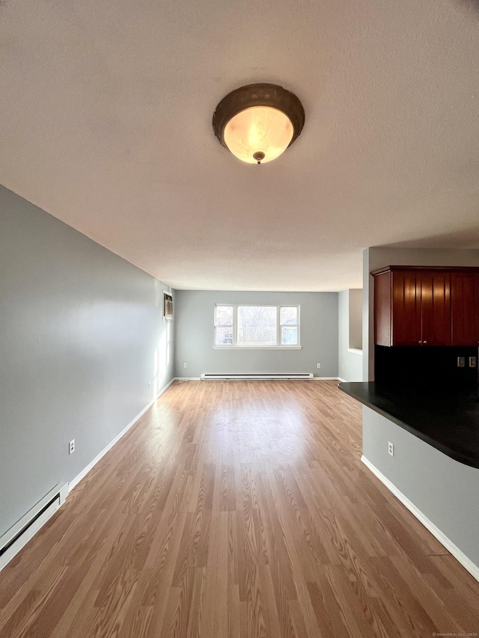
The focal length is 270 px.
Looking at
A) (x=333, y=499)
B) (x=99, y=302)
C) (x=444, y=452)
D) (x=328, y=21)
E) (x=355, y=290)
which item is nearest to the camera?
(x=328, y=21)

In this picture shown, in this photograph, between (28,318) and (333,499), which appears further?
(333,499)

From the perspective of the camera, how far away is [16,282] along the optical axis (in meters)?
1.77

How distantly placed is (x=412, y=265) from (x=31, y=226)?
3242mm

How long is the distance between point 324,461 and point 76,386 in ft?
8.58

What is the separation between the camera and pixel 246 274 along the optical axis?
180 inches

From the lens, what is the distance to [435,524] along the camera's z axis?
6.34ft

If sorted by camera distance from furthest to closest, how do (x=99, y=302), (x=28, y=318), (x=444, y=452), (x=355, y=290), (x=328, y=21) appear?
(x=355, y=290) > (x=99, y=302) > (x=28, y=318) > (x=444, y=452) > (x=328, y=21)

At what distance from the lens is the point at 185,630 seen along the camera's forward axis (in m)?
1.30

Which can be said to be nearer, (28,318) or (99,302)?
(28,318)

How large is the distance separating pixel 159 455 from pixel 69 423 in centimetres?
109

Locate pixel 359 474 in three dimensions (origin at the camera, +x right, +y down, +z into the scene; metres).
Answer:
(1.18, 1.54, 2.67)

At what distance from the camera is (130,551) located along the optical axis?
1.74 meters

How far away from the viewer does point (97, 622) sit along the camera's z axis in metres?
1.32

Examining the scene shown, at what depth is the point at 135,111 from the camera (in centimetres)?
100

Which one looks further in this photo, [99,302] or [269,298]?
[269,298]

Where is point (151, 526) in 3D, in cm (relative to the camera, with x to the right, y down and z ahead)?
(-63, 150, 196)

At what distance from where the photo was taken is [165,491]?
7.82 feet

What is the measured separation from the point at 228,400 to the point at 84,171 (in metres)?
4.63

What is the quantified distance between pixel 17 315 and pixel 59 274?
21.9 inches

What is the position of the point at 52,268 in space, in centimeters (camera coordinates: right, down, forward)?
(-147, -40, 213)

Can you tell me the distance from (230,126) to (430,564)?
2618 millimetres

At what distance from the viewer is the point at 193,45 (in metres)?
0.77
